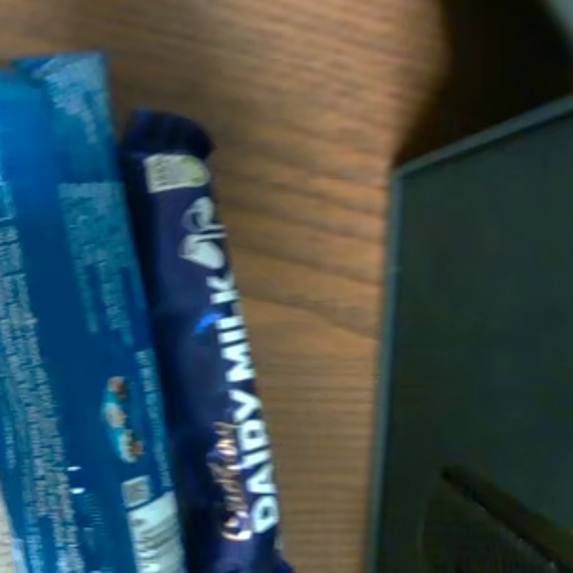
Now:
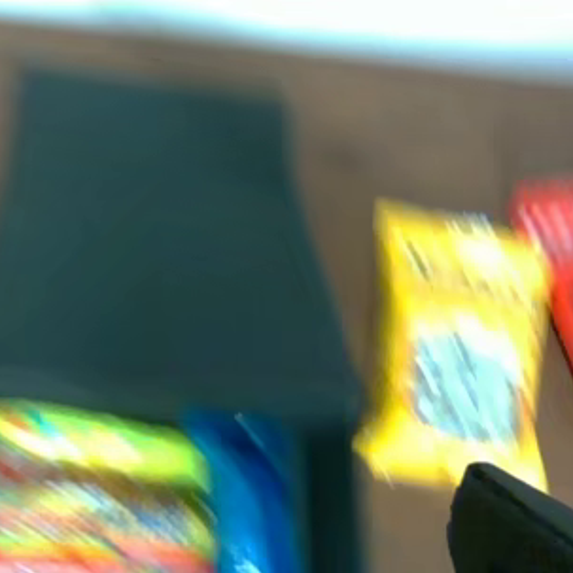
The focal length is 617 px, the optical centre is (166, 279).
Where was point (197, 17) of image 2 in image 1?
out of view
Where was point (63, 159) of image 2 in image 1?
out of view
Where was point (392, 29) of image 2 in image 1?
out of view
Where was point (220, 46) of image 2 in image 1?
out of view
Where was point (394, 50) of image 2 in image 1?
out of view
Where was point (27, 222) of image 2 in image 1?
out of view
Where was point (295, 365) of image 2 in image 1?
out of view
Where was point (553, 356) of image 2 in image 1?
out of view
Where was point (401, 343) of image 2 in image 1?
out of view
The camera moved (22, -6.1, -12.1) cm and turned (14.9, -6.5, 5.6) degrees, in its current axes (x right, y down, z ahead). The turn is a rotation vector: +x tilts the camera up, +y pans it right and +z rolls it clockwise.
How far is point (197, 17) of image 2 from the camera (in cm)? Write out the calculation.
Same point in image 1: out of view, so can't triangulate
Estimated depth ≈ 46.1 cm
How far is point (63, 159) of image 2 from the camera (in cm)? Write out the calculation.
Same point in image 1: out of view, so can't triangulate
Estimated depth ≈ 39.7 cm
